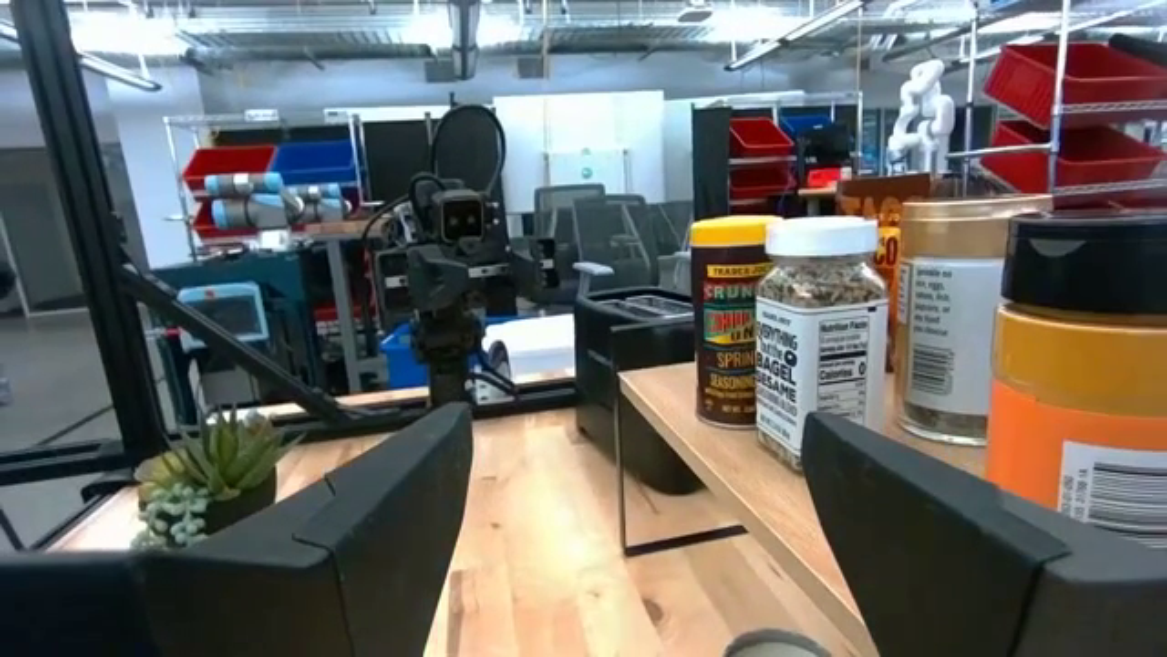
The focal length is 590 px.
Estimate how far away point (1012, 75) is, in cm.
293.1
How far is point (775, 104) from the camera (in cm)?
513.4
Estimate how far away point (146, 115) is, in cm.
463.3
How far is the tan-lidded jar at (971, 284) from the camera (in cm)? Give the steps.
True size ~ 10.8 cm
Endpoints: (961, 442), (977, 200)
Size in pixels = sqrt((977 - 961)**2 + (442 - 200)**2) = 243 px
Depth = focal length * true size / size in pixels = 590 * 10.8 / 243 = 26.2 cm
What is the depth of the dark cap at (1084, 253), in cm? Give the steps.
True size ~ 2.2 cm
Endpoints: (1084, 212), (1084, 311)
Size in pixels = 311 - 212 = 99 px
Depth = focal length * true size / size in pixels = 590 * 2.2 / 99 = 13.1 cm
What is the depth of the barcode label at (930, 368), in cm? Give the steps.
True size ~ 2.1 cm
Endpoints: (929, 392), (932, 349)
Size in pixels = sqrt((932 - 929)**2 + (392 - 349)**2) = 43 px
Depth = focal length * true size / size in pixels = 590 * 2.1 / 43 = 28.8 cm
